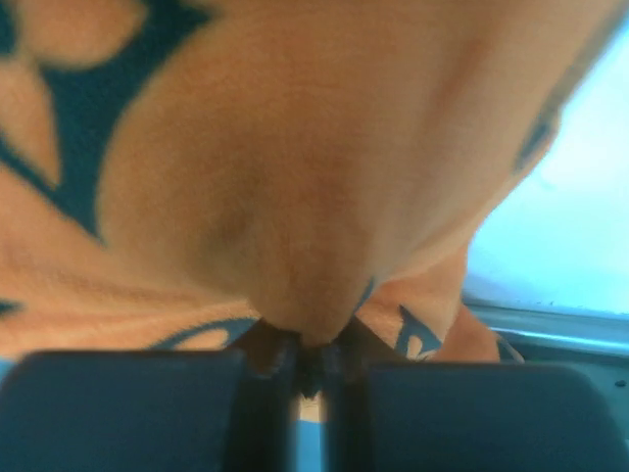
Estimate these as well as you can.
ok so the spot at pixel x=569, y=166 and the spot at pixel x=517, y=307, which one is further away from the camera in this shot The spot at pixel x=517, y=307
How much farther into the scene does the spot at pixel x=527, y=250 lie than the spot at pixel x=473, y=452 in m? 0.198 m
How far into the scene is the spot at pixel x=195, y=457, counting from the camera in m? 0.029 m
distance camera the spot at pixel x=587, y=202
(in m) 0.202 m
What is the distance between the camera and the spot at pixel x=593, y=90 in m? 0.173 m
Based on this photo, what's the distance between the spot at pixel x=593, y=90 and the spot at pixel x=527, y=250 in m? 0.090 m
